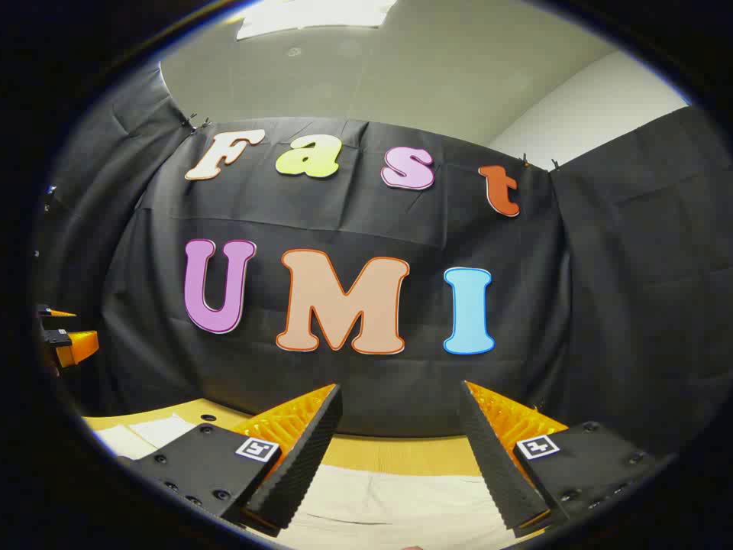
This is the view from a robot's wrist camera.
The spot at [388, 422] is at a depth of 555 mm.
The spot at [459, 228] lies at roughly 699 mm from the camera.
The range from the camera to the spot at [366, 379] is 567 mm.
The spot at [602, 246] appears at a camera distance of 609 mm.
